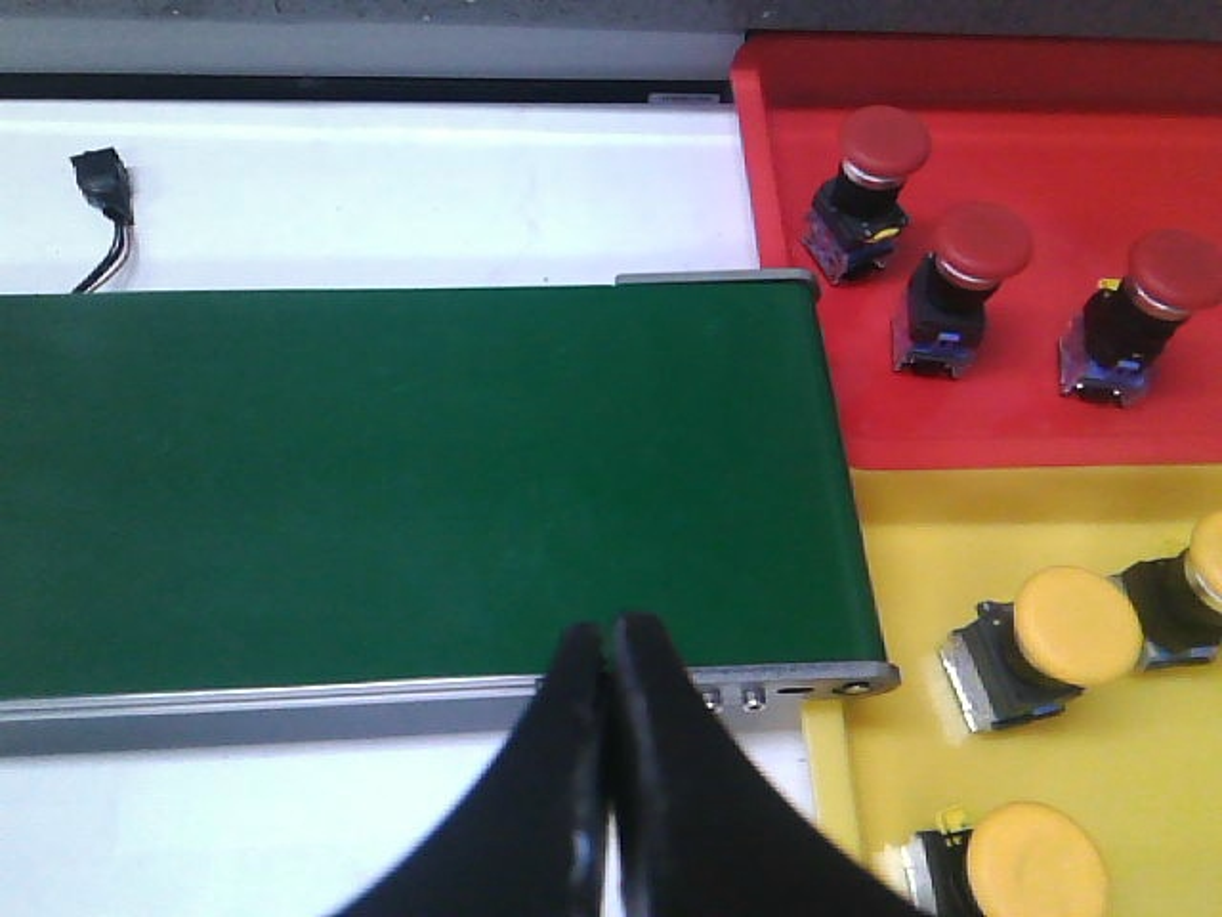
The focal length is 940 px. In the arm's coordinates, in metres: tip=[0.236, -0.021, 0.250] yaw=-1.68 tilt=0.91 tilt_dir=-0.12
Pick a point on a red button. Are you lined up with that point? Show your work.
Red button: at (884, 142)
Going straight down, the gripper lands at: (615, 904)
Error right in the image ≈ 0.114 m
Error up in the image ≈ 0.273 m
Image right, in the arm's axes = (cos(yaw), sin(yaw)) = (cos(-1.68), sin(-1.68)) = (-0.109, -0.994)
Image up, in the arm's axes = (-sin(yaw), cos(yaw)) = (0.994, -0.109)
Move = error right × image right + error up × image up = 0.114 × (-0.109, -0.994) + 0.273 × (0.994, -0.109) = (0.259, -0.143) m
New position = tip + move = (0.236, -0.021) + (0.259, -0.143) = (0.495, -0.164) m
Length of the move = √(0.259² + (-0.143)²) = 0.296 m
Lined up (within 0.02 m)? 0.296 ≥ 0.02, so no
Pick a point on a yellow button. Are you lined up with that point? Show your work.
Yellow button: at (1033, 864)
Going straight down, the gripper lands at: (615, 904)
Error right in the image ≈ 0.113 m
Error up in the image ≈ 0.002 m
Image right, in the arm's axes = (cos(yaw), sin(yaw)) = (cos(-1.68), sin(-1.68)) = (-0.109, -0.994)
Image up, in the arm's axes = (-sin(yaw), cos(yaw)) = (0.994, -0.109)
Move = error right × image right + error up × image up = 0.113 × (-0.109, -0.994) + 0.002 × (0.994, -0.109) = (-0.010, -0.113) m
New position = tip + move = (0.236, -0.021) + (-0.010, -0.113) = (0.226, -0.134) m
Length of the move = √((-0.010)² + (-0.113)²) = 0.113 m
Lined up (within 0.02 m)? 0.113 ≥ 0.02, so no
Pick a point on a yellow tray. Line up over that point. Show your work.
Yellow tray: at (1127, 763)
Going straight down, the gripper lands at: (615, 904)
Error right in the image ≈ 0.186 m
Error up in the image ≈ 0.045 m
Image right, in the arm's axes = (cos(yaw), sin(yaw)) = (cos(-1.68), sin(-1.68)) = (-0.109, -0.994)
Image up, in the arm's axes = (-sin(yaw), cos(yaw)) = (0.994, -0.109)
Move = error right × image right + error up × image up = 0.186 × (-0.109, -0.994) + 0.045 × (0.994, -0.109) = (0.024, -0.190) m
New position = tip + move = (0.236, -0.021) + (0.024, -0.190) = (0.260, -0.211) m
Length of the move = √(0.024² + (-0.190)²) = 0.192 m
Lined up before the move (within 0.02 m)? 0.192 ≥ 0.02, so no
